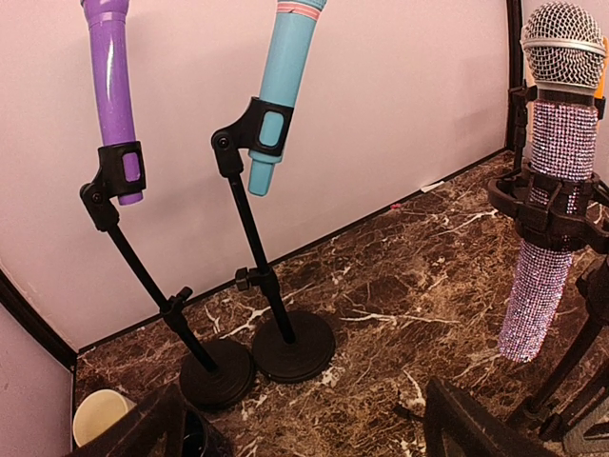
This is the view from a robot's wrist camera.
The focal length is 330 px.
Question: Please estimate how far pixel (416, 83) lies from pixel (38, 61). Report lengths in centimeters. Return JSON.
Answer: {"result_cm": 62.7}

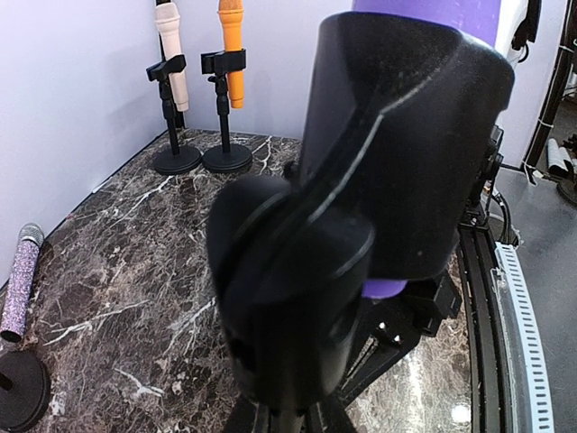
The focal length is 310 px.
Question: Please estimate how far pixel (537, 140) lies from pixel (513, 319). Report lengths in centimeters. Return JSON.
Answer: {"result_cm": 56.7}

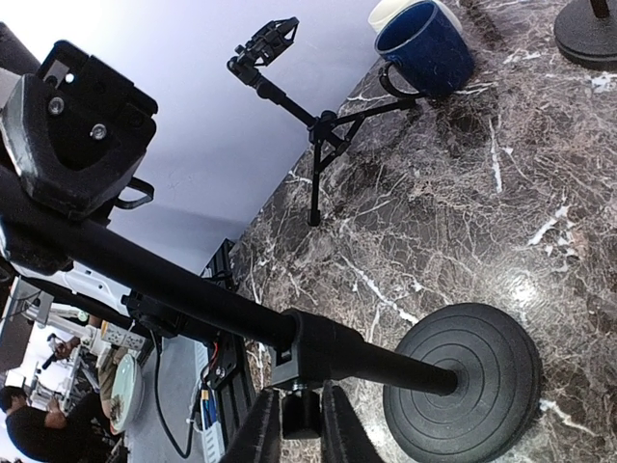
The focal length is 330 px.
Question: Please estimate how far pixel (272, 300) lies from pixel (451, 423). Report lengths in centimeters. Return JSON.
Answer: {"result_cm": 28.4}

